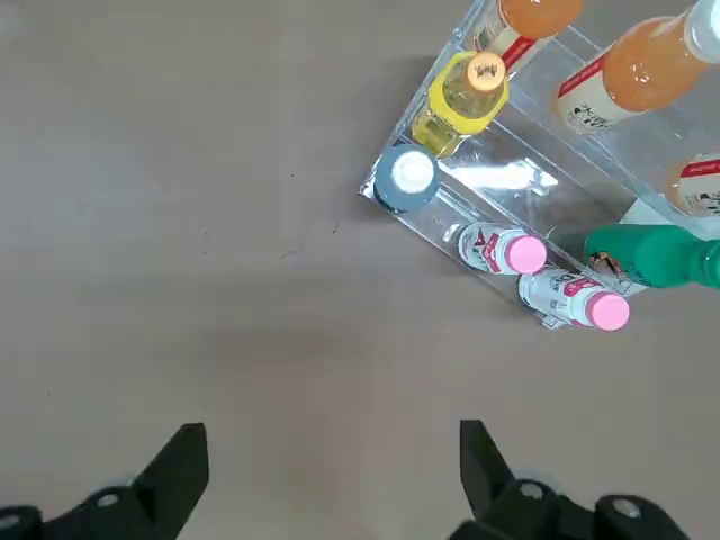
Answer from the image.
1. Determine whether pixel (647, 212) or pixel (486, 332) is closer to the camera. Tell me briefly.
Pixel (647, 212) is the nearer one.
2. Please tell me the depth of pixel (70, 461) as seen from the camera. Measure in centimetres. Tell me briefly.
Somewhere near 69.2 centimeters.
3. Estimate the camera's range to pixel (306, 97). Measure in centimetres. Tell me briefly.
62.6 centimeters, roughly.
